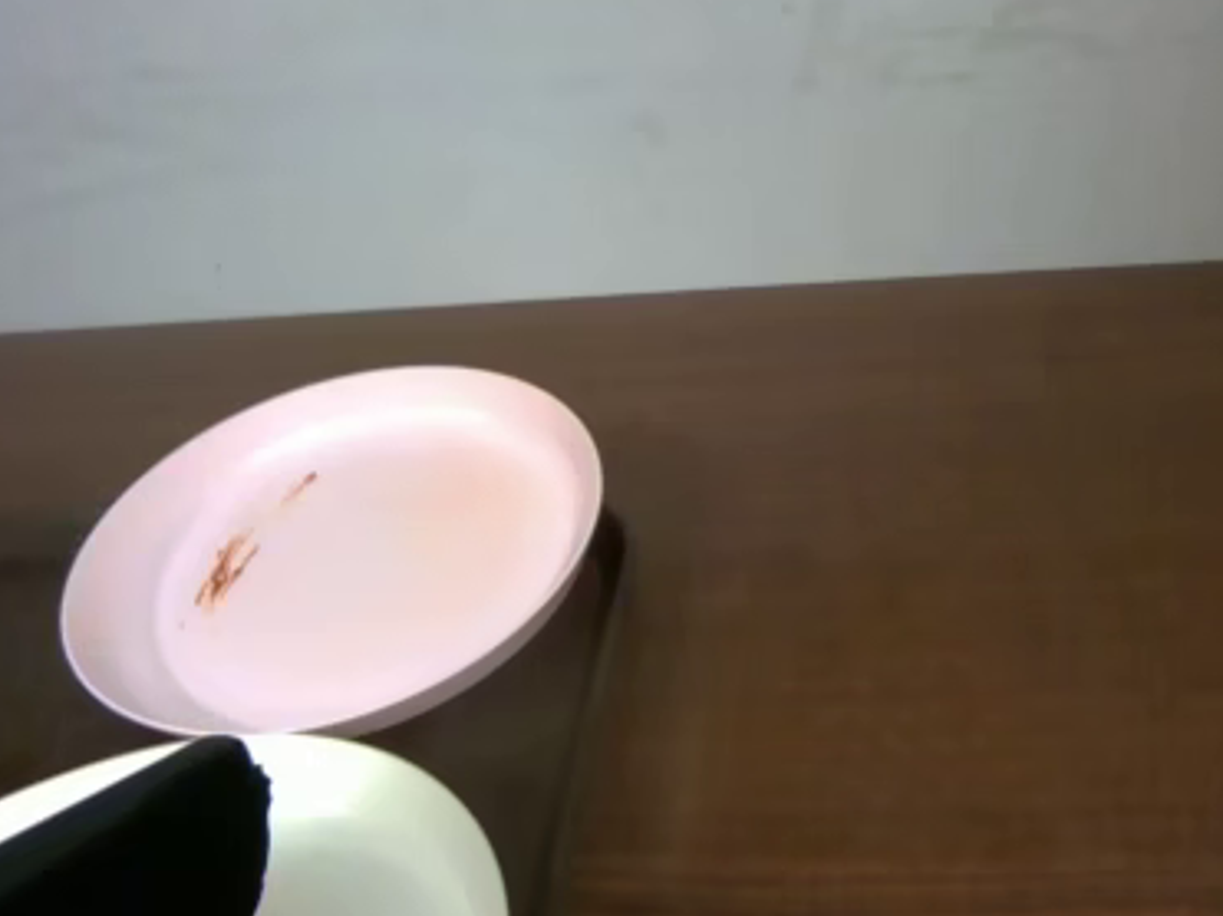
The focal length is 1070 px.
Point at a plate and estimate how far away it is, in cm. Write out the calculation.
Position in the image: (331, 561)
Edge pixels: (80, 551), (581, 551)
Size in the image = 581 - 80 = 501 px
Actual size ≈ 18.0 cm
Depth = focal length · actual size / size in the image = 1070 · 18.0 / 501 = 38.4 cm
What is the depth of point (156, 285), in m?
0.631
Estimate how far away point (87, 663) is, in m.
0.337
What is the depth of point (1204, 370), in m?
0.504
